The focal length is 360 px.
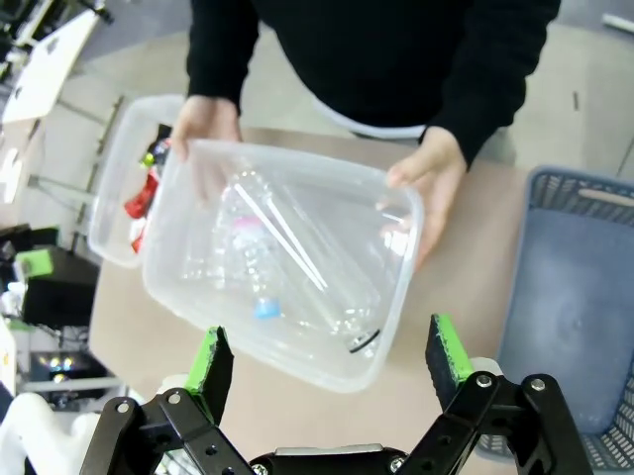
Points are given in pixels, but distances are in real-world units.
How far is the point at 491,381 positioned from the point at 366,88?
47.5cm

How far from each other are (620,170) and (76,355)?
10.259ft

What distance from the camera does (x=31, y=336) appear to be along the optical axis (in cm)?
199.6

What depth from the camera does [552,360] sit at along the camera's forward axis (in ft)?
1.225

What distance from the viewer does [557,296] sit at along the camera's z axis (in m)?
0.386

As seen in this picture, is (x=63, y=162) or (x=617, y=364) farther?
(x=63, y=162)

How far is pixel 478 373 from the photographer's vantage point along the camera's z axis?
9.7 cm

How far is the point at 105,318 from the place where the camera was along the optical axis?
2.457 ft

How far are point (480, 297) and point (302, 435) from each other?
332 mm

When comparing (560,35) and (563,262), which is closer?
(563,262)

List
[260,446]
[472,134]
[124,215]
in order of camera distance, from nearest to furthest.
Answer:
[472,134]
[260,446]
[124,215]

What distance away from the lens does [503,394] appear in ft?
0.296

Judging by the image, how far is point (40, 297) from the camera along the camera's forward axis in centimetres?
133.8

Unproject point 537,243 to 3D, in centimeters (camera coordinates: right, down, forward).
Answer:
(28.4, -0.2, 40.7)

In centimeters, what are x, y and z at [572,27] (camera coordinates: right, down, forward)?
(116.9, -100.4, 113.3)

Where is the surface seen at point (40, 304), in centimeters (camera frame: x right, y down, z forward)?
(-132.2, 28.1, 134.1)

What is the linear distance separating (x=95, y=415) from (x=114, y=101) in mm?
2578

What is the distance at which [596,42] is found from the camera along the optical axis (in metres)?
1.068

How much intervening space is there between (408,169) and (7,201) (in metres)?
1.856

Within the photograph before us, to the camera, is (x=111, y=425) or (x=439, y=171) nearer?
(x=111, y=425)

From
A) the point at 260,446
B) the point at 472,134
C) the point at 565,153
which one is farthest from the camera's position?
the point at 565,153

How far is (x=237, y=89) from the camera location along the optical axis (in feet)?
1.528

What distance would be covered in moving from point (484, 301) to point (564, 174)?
194 mm
